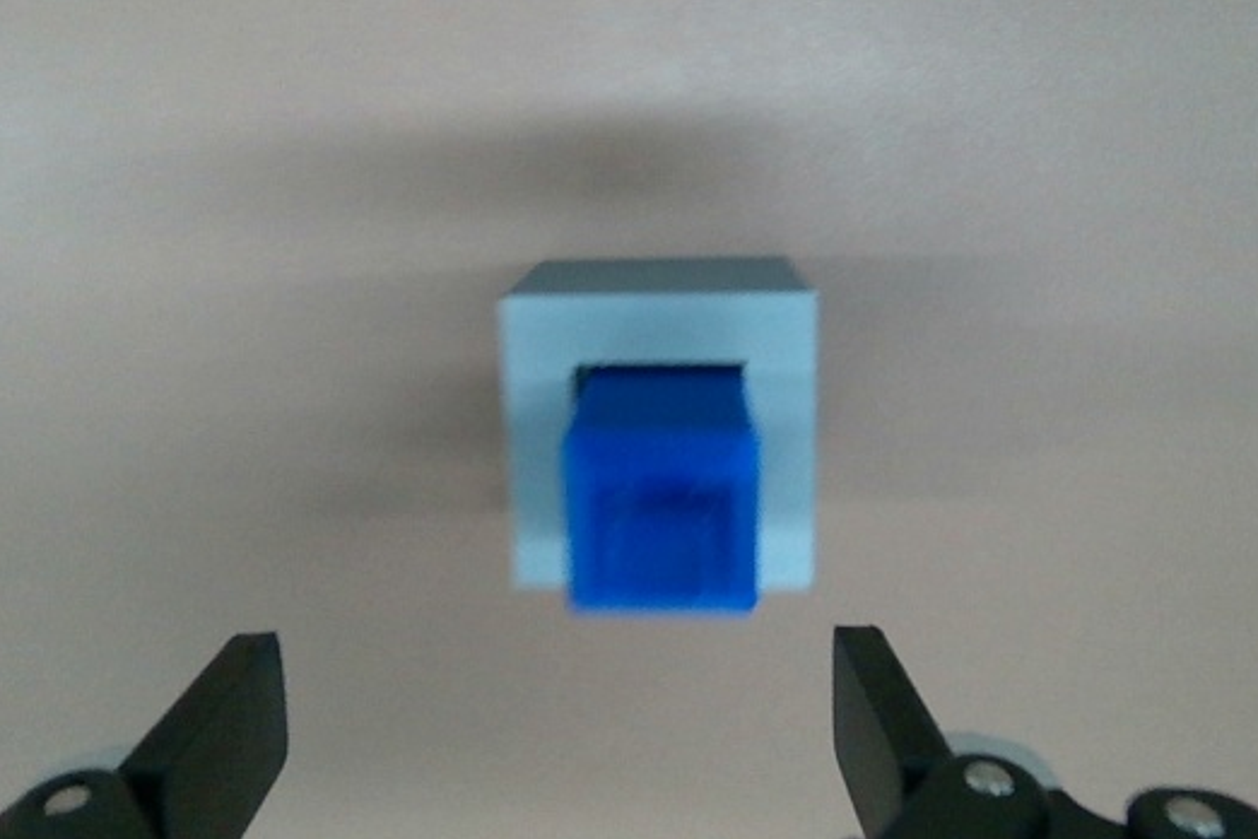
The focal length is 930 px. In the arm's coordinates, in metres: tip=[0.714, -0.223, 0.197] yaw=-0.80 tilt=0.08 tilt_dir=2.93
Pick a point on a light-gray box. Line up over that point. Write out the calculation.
Light-gray box: at (663, 329)
Where the gripper would land: (604, 479)
Offset right in the picture: about 0.012 m
Offset up in the picture: about 0.024 m
Picture right, in the arm's axes = (cos(yaw), sin(yaw)) = (cos(-0.80), sin(-0.80)) = (0.697, -0.717)
Picture up, in the arm's axes = (-sin(yaw), cos(yaw)) = (0.717, 0.697)
Move = offset right * picture right + offset up * picture up = 0.012 * (0.697, -0.717) + 0.024 * (0.717, 0.697) = (0.026, 0.008) m
Goal = tip + move = (0.714, -0.223) + (0.026, 0.008) = (0.740, -0.215) m
Length of the move = sqrt(0.026^2 + 0.008^2) = 0.027 m
Lined up to begin with (within 0.02 m)? 0.027 >= 0.02, so no
